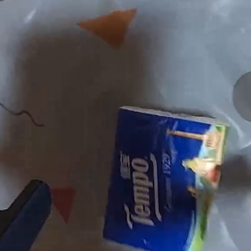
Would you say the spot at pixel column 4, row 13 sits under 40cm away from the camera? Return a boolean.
true
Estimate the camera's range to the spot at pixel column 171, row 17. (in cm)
14.0cm
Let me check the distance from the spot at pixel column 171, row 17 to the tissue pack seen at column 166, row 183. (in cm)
9.0cm
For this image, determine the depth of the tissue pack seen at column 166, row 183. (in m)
0.124m
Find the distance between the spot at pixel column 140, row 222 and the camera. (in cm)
12.9cm
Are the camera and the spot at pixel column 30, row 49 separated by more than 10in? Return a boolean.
false
